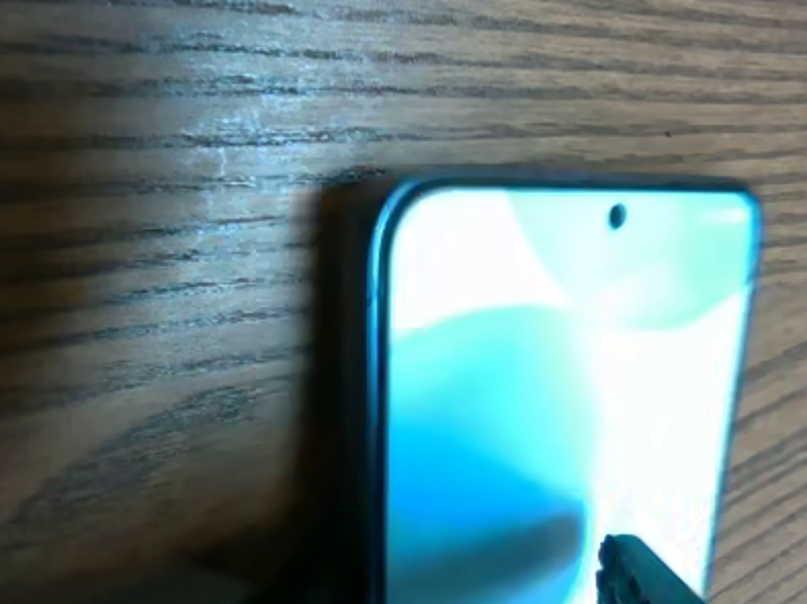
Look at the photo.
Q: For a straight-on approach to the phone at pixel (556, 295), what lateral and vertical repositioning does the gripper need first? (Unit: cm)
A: Adjust 1.5 cm to the right and 3.6 cm up.
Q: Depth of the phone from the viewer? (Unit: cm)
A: 9.3 cm from the camera.
